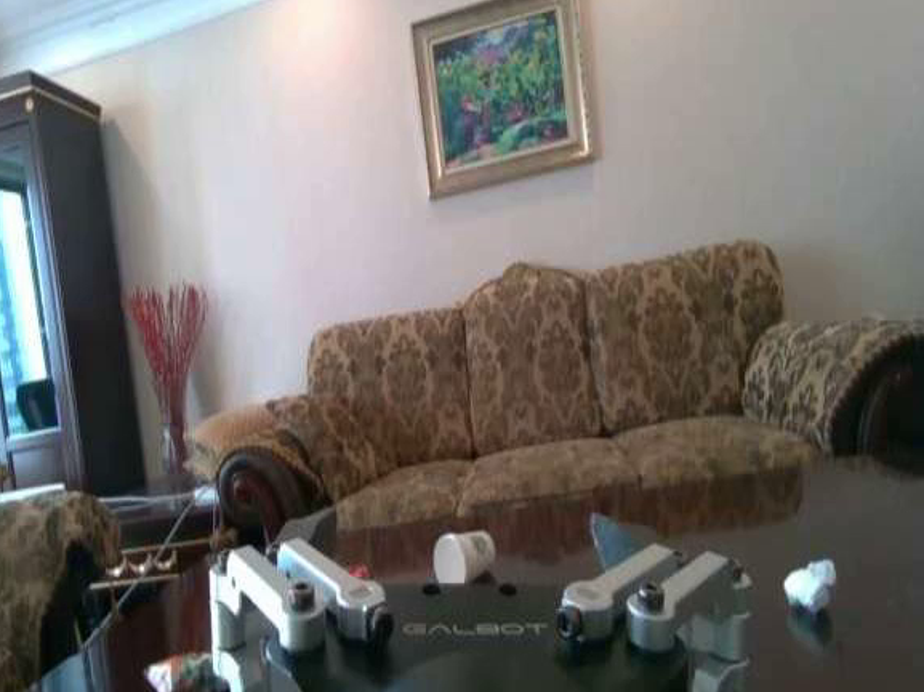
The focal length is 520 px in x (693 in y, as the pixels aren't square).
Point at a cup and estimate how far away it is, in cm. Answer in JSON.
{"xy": [463, 556], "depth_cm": 87.7}
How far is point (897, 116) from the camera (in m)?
2.25
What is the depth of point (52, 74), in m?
2.97
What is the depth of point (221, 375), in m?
2.84
